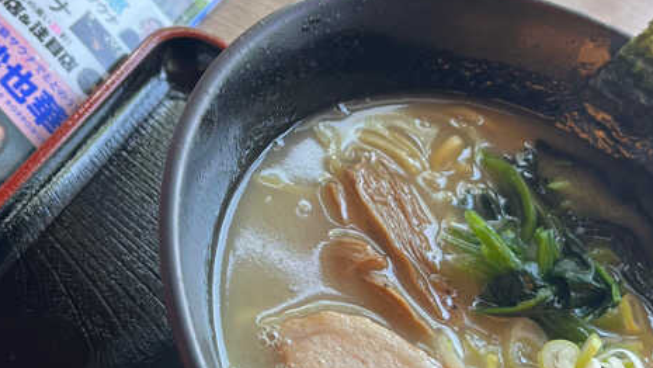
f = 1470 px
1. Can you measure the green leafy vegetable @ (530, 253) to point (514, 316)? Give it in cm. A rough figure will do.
Roughly 2 cm.
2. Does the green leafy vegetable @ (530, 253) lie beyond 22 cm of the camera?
Yes.
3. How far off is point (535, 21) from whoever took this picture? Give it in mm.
I'd say 417 mm.
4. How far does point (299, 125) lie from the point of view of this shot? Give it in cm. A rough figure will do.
43 cm.
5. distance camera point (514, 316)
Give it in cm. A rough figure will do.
Its depth is about 41 cm.
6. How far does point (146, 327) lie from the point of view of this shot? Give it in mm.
Roughly 383 mm.
